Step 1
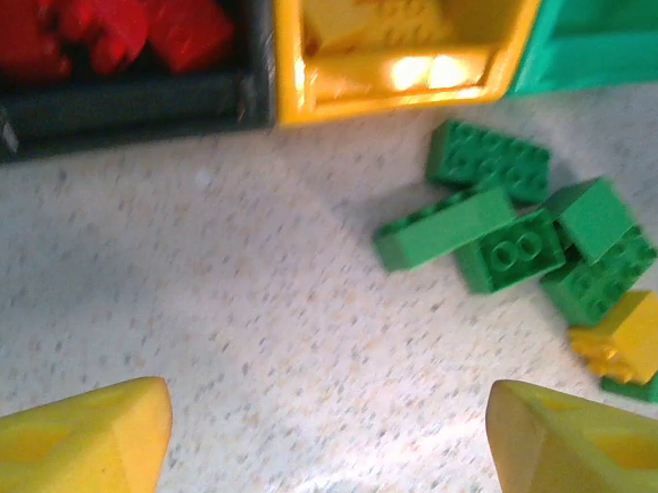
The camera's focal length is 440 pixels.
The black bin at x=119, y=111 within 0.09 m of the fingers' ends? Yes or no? No.
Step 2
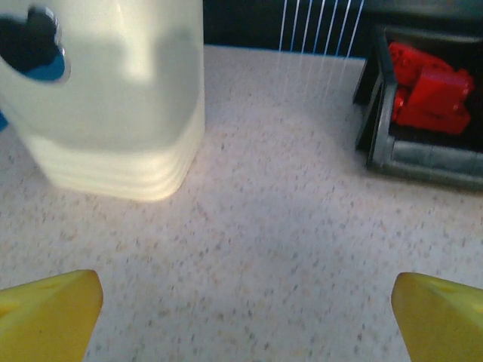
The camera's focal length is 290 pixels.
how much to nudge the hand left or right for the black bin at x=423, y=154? Right: 0.134 m.
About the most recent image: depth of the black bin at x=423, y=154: 0.221 m.
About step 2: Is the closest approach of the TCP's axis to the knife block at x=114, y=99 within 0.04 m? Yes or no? No.
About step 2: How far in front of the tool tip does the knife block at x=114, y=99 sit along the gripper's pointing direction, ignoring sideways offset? 0.100 m.
